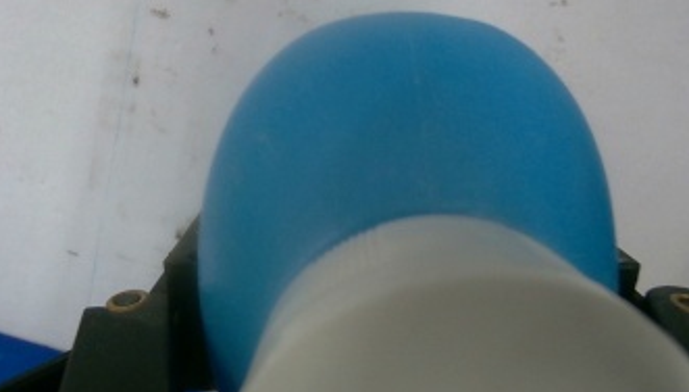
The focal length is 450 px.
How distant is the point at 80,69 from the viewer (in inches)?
7.98

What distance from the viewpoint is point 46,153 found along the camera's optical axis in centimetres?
21.2

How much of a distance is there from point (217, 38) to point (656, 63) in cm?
19.6

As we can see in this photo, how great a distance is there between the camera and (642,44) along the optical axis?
0.202 meters

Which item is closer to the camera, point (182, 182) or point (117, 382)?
point (117, 382)

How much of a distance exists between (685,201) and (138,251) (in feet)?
0.881

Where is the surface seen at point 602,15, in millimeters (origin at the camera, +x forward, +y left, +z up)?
(199, -112, 78)

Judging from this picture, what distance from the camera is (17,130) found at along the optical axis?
209mm

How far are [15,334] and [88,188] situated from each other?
0.095 m

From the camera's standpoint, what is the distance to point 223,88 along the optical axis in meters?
0.205

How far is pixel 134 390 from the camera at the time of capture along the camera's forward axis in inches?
2.59

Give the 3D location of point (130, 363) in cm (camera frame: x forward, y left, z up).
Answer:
(7.1, 3.4, -2.7)

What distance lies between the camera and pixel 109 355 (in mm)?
72

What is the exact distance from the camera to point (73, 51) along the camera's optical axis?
201 mm

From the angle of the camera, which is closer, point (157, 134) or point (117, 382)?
point (117, 382)

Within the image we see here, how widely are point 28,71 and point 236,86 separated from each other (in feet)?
0.316

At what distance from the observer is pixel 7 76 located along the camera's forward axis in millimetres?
203

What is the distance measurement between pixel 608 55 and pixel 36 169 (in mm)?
271

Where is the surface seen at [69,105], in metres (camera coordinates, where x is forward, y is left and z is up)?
(0.207, 0.128, 0.042)

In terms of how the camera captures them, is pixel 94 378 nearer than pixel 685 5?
Yes

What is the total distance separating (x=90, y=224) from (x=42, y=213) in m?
0.024
